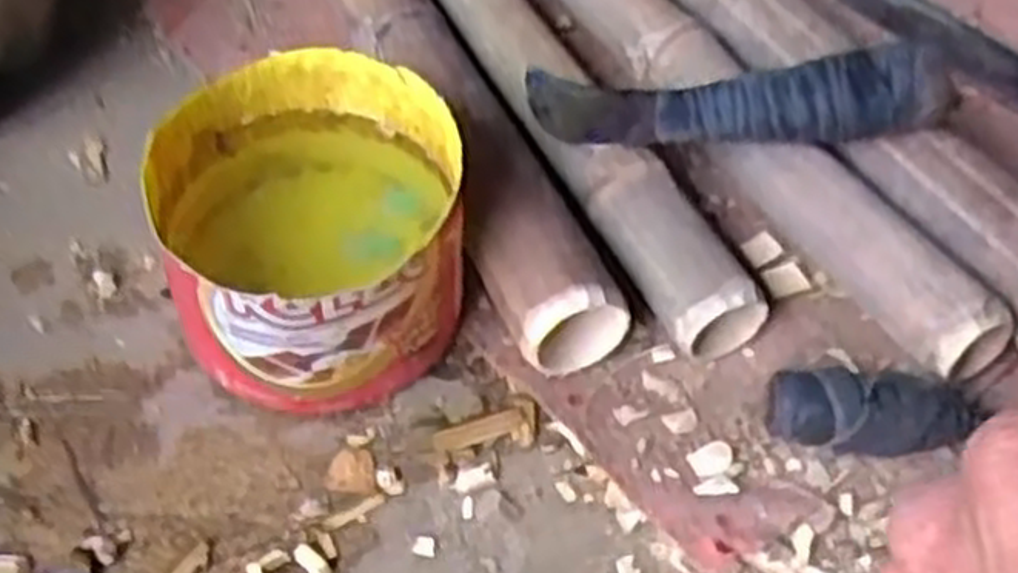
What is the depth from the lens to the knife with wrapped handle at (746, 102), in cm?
62.9
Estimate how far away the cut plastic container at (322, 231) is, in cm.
59.9
